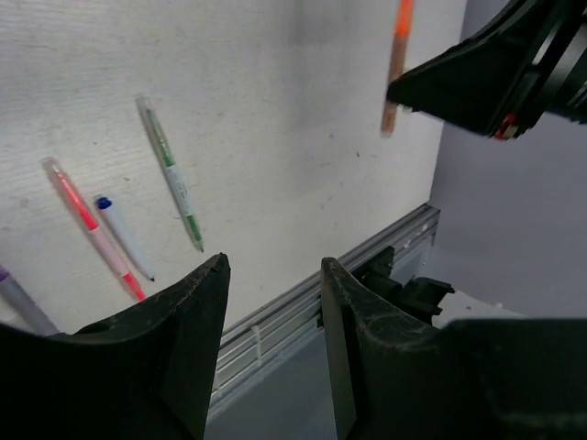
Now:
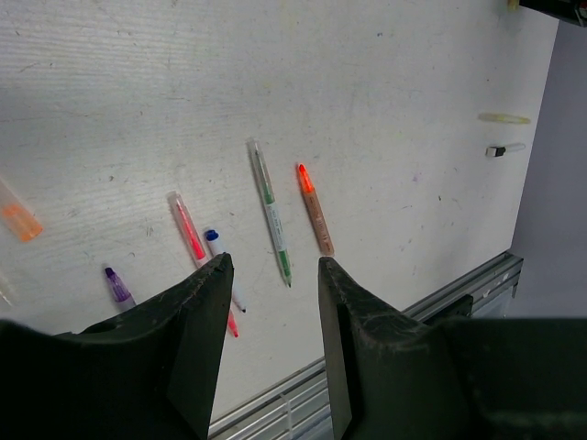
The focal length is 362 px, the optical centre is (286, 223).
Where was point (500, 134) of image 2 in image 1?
hidden
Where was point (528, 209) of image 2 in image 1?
[445, 163]
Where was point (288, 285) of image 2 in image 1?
[200, 250]
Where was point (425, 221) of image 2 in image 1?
[343, 178]
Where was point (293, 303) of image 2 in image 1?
hidden
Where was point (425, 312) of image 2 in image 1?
[351, 264]
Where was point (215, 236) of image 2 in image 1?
[108, 203]
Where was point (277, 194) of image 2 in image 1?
[178, 156]
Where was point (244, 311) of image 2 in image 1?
[153, 280]
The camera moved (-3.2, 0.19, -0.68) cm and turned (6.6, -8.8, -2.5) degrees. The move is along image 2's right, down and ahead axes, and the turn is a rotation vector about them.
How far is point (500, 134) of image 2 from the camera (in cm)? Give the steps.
In image 1: hidden, so can't triangulate
Estimated depth ~ 53.2 cm
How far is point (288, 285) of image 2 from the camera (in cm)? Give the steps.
In image 1: (200, 250)
Lens distortion: small
With the camera's turn undone = (200, 250) rotated by (-6.6, 8.8, 2.5) degrees = (254, 289)
Disparity in x = 254 - 288 = -34 px
Pixels from centre = 254 - 286 = -32 px
Depth = (focal length * move right - pixels from centre * move ahead) / disparity = (362 * (-3.2) - (-32) * (-0.68)) / (-34) = (-1158.4 - 21.76) / (-34) = -1180.16 / (-34) = 34.7 cm
